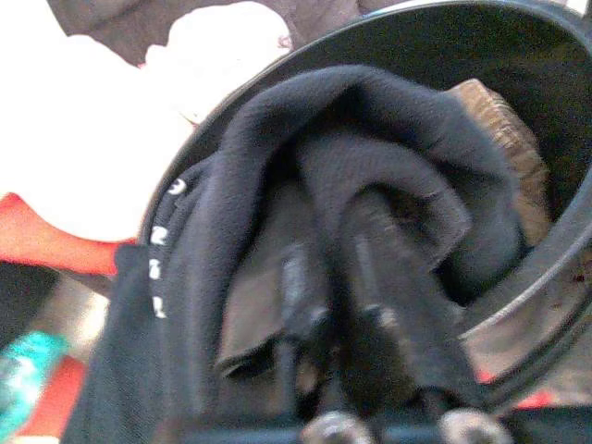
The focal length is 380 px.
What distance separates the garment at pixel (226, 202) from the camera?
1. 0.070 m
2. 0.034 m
1.
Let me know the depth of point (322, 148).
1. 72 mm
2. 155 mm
1.
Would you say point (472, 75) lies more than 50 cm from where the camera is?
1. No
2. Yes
1.
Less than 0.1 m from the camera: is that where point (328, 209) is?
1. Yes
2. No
1.
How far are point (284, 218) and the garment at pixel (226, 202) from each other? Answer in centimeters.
1.2 cm
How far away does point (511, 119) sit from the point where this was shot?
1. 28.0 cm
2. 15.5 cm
1.
